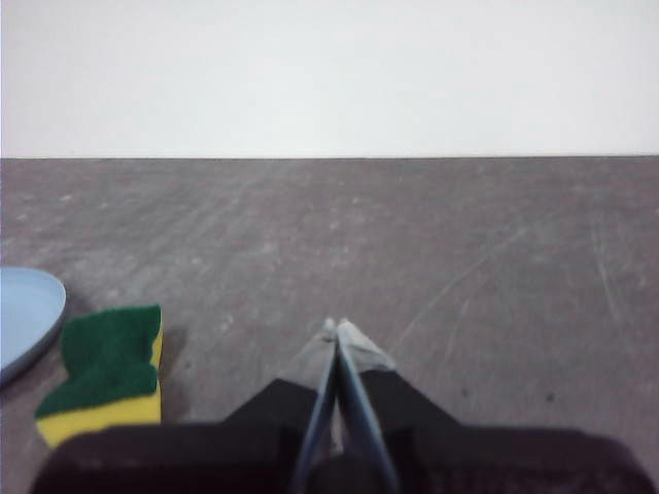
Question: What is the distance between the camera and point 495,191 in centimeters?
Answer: 61.6 centimeters

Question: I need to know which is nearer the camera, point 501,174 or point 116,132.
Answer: point 501,174

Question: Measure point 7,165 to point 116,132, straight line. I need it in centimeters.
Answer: 21.7 centimeters

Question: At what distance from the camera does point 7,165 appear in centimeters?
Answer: 85.5 centimeters

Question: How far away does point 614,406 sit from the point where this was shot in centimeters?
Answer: 28.9 centimeters

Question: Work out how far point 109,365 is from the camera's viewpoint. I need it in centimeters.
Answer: 29.5 centimeters

